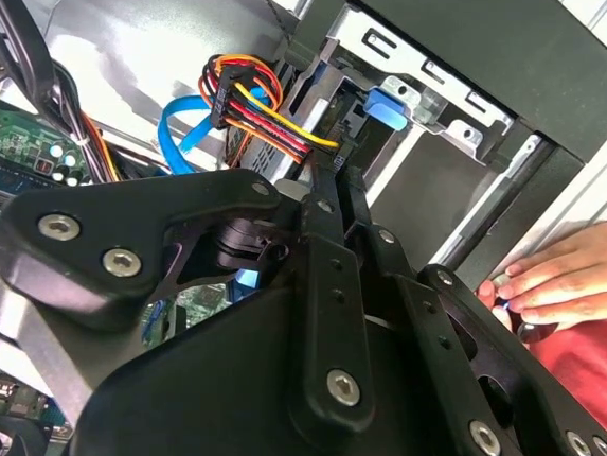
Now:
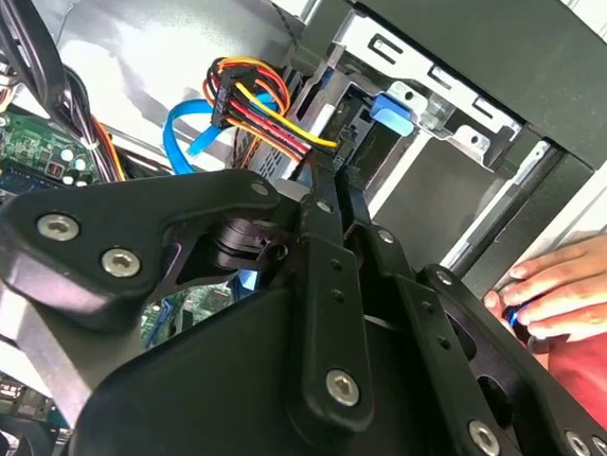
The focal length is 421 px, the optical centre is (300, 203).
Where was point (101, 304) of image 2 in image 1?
[102, 304]
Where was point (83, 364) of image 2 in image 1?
[84, 363]
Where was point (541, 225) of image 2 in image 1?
[533, 218]
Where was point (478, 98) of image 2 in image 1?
[470, 92]
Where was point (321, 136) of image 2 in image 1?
[316, 131]
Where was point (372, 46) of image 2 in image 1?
[366, 40]
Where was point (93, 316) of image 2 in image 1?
[94, 316]
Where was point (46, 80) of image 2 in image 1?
[34, 75]
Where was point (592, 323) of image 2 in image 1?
[585, 314]
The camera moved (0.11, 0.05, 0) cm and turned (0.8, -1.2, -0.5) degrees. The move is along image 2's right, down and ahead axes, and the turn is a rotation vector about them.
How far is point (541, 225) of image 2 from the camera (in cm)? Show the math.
In image 1: (533, 218)
Lens distortion: small
Without the rotation = (533, 218) rotated by (-0.8, 1.2, 0.5) degrees = (545, 226)
Shift in x = 545 - 541 = 4 px, too small to triangulate
Depth by eye ~ 17.7 cm
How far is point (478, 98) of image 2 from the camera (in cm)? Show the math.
In image 1: (470, 92)
Lens distortion: small
Without the rotation = (470, 92) rotated by (-0.8, 1.2, 0.5) degrees = (481, 99)
Shift in x = 481 - 478 = 3 px, too small to triangulate
Depth by eye ~ 15.2 cm
